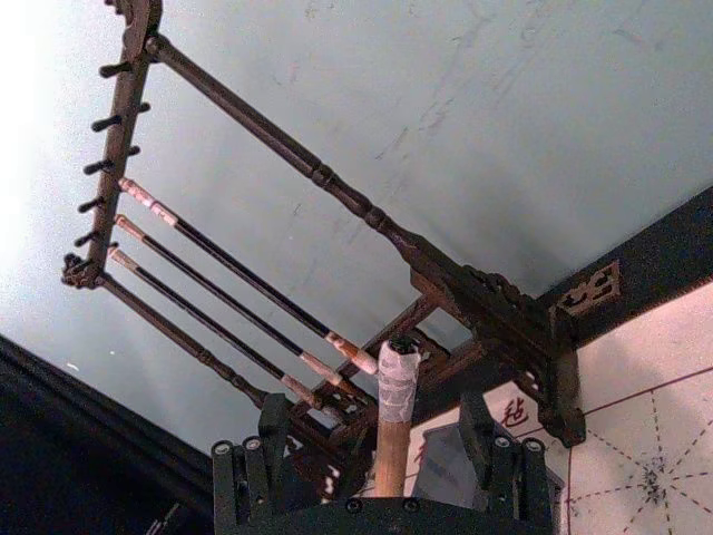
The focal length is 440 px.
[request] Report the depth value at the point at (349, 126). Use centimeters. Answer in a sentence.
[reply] Along the camera's viewing axis, the point at (349, 126) is 35.4 cm out.
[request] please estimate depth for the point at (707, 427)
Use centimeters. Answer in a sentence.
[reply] The depth at the point at (707, 427) is 18.5 cm.
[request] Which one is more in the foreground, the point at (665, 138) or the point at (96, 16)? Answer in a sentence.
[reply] Between the point at (665, 138) and the point at (96, 16), the one closer to the camera is the point at (665, 138).
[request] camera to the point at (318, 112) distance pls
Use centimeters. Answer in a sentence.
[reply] The point at (318, 112) has a depth from the camera of 35.6 cm.
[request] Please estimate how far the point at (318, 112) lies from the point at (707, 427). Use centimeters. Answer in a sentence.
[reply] The distance separating the point at (318, 112) and the point at (707, 427) is roughly 31.5 cm.
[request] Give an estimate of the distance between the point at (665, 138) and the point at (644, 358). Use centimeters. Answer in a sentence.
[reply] The distance of the point at (665, 138) from the point at (644, 358) is about 14.4 cm.
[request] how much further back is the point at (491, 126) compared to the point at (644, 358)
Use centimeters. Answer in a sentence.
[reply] The camera's distance to the point at (491, 126) is greater than its distance to the point at (644, 358) by 7.8 cm.
